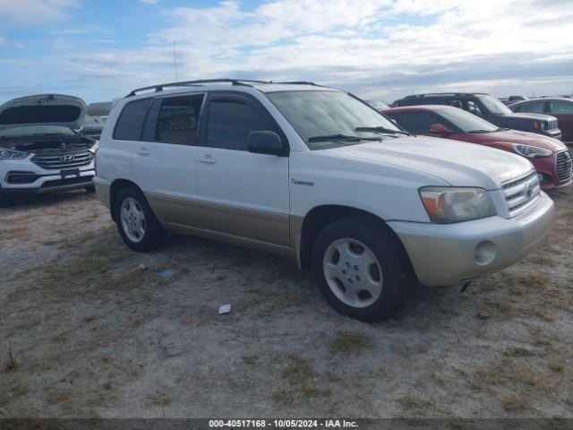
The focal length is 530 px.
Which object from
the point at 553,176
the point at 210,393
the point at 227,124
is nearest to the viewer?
the point at 210,393

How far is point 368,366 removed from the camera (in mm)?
3375

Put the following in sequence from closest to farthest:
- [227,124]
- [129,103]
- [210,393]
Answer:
1. [210,393]
2. [227,124]
3. [129,103]

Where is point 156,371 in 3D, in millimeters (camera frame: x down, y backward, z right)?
(1019, -3434, -850)

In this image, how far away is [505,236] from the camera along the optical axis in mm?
3559

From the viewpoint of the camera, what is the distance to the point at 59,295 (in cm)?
489

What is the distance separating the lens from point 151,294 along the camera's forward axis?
480cm

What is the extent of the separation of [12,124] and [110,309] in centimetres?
689

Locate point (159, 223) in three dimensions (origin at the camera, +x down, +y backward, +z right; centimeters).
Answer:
(9, -576, -139)

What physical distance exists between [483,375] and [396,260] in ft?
3.01

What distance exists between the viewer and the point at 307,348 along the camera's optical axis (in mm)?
3643

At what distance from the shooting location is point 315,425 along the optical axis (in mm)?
2826

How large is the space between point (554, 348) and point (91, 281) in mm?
4102

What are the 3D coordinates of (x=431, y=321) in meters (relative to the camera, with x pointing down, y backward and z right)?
(0.80, -3.97, 1.10)

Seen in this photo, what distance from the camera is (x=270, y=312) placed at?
4.27 meters

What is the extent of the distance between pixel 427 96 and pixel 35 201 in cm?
840

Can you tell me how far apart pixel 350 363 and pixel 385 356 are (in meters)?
0.25

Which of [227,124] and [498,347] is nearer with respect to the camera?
[498,347]

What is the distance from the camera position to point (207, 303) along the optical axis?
14.9ft

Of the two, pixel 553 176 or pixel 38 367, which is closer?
pixel 38 367

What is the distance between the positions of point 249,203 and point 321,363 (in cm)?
165

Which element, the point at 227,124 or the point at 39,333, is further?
the point at 227,124

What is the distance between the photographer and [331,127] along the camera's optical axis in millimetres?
4574
